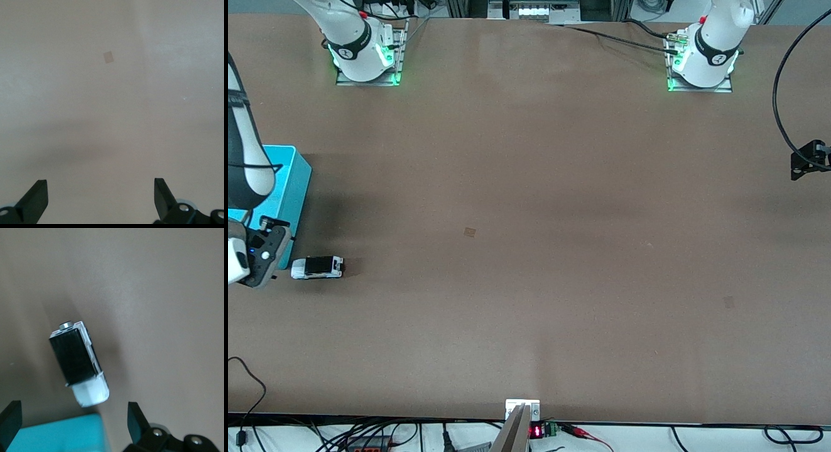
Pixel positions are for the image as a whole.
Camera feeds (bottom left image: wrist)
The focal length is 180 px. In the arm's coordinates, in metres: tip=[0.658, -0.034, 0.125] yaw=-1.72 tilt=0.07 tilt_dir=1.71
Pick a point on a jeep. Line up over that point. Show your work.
Jeep: pixel (78, 363)
Going straight down, the gripper lands at: (83, 379)
Error right in the image ≈ -0.005 m
Error up in the image ≈ 0.022 m
Image right, in the arm's axes = (cos(yaw), sin(yaw)) = (cos(-1.72), sin(-1.72)) = (-0.149, -0.989)
Image up, in the arm's axes = (-sin(yaw), cos(yaw)) = (0.989, -0.149)
Move = error right * image right + error up * image up = -0.005 * (-0.149, -0.989) + 0.022 * (0.989, -0.149) = (0.023, 0.002) m
Target = tip + move = (0.658, -0.034) + (0.023, 0.002) = (0.681, -0.032) m
Distance to move = sqrt(0.023^2 + 0.002^2) = 0.023 m
Already lined up (within 0.02 m)? 0.023 >= 0.02, so no
